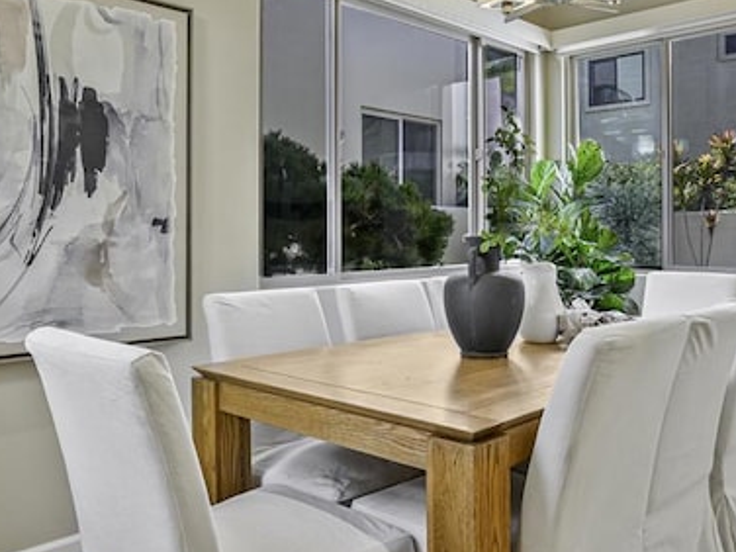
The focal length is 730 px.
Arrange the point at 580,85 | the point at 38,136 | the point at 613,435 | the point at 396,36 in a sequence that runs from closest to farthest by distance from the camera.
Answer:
the point at 613,435
the point at 38,136
the point at 396,36
the point at 580,85

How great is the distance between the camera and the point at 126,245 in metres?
2.86

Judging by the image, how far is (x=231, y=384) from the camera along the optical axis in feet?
7.00

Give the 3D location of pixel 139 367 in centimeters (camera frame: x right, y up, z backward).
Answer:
(-41, -16, -135)

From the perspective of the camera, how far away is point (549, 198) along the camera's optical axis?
15.7 feet

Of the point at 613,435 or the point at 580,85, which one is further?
the point at 580,85

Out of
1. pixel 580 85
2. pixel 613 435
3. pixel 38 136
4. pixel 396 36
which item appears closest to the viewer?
pixel 613 435

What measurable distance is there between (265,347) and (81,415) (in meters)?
1.08

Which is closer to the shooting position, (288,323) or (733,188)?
(288,323)

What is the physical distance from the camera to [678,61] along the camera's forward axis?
14.8ft

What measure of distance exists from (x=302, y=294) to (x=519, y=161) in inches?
103

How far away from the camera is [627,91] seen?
15.7 ft

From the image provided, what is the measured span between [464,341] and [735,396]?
882mm

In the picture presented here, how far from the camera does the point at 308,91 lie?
3.69 m

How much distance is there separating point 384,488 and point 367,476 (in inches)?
2.5

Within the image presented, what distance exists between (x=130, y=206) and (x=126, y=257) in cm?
20

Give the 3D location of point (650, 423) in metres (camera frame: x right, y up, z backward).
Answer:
(0.68, -0.35, -1.76)

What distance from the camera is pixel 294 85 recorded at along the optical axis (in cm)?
362

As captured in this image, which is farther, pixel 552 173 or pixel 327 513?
pixel 552 173

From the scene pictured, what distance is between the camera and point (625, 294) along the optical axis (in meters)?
4.61

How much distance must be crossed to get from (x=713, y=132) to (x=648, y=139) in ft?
1.35

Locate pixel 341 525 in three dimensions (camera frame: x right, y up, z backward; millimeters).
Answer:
(-61, -590, -1778)

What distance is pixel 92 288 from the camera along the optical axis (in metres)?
2.77
